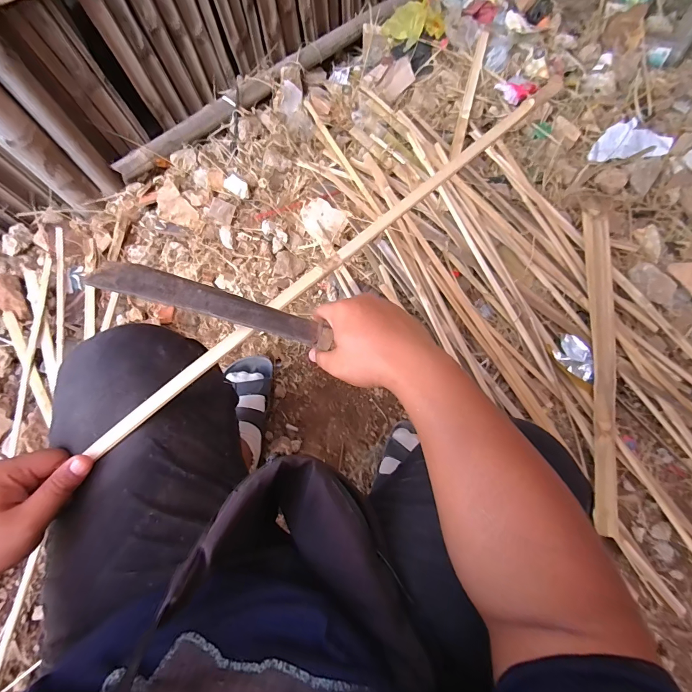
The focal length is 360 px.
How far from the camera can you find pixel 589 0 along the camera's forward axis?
958 millimetres

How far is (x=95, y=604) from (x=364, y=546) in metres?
0.243

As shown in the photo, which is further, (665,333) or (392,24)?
(392,24)

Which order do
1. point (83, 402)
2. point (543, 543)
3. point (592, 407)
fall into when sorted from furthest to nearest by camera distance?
point (592, 407), point (83, 402), point (543, 543)

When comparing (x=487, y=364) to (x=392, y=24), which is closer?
(x=487, y=364)

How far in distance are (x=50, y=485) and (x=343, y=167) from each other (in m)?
0.839

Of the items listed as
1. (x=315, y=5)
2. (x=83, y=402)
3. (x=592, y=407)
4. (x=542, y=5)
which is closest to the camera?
(x=83, y=402)

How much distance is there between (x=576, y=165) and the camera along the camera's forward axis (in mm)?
867

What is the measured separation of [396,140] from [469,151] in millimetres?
506

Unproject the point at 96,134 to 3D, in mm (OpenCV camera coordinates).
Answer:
(-533, -452, 772)

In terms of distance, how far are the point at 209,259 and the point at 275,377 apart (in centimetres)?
31.3

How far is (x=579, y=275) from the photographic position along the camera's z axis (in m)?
0.759

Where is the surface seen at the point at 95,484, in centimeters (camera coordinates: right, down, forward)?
(-22.2, 12.3, 31.9)

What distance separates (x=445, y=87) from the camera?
3.068ft

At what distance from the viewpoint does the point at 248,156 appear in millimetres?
855

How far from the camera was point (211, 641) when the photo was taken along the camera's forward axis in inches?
9.92

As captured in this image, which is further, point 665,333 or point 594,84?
point 594,84

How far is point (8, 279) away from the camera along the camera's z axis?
0.752 metres

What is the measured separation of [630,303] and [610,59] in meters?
0.675

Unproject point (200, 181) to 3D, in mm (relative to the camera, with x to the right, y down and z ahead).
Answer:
(-335, -381, 834)

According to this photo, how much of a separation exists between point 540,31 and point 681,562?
1278 mm

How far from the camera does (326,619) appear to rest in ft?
0.903

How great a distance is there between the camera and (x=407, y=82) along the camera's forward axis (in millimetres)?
928
